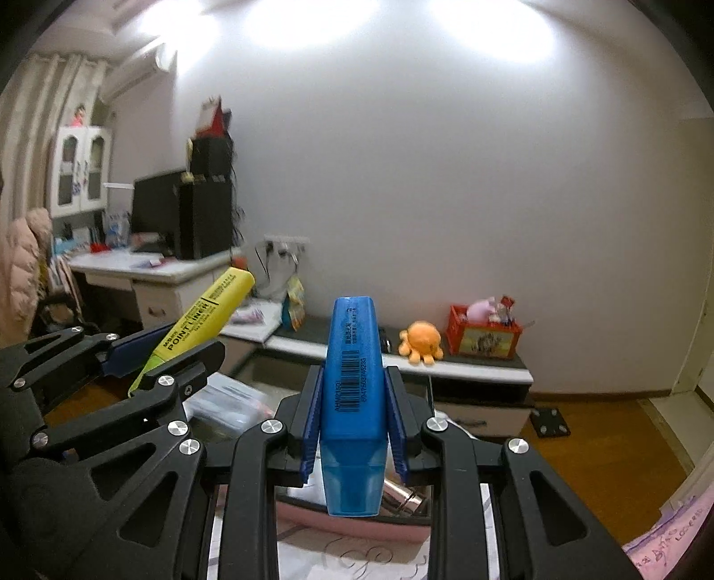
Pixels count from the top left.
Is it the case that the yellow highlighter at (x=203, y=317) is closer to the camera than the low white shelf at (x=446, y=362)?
yes
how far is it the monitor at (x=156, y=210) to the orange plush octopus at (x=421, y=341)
1.544 m
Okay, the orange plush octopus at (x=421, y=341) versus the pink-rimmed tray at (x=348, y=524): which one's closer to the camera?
the pink-rimmed tray
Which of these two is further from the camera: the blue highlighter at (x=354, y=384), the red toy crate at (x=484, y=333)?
the red toy crate
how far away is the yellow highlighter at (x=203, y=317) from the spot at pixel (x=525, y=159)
1.448 m
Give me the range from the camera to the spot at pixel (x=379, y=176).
1.156 m
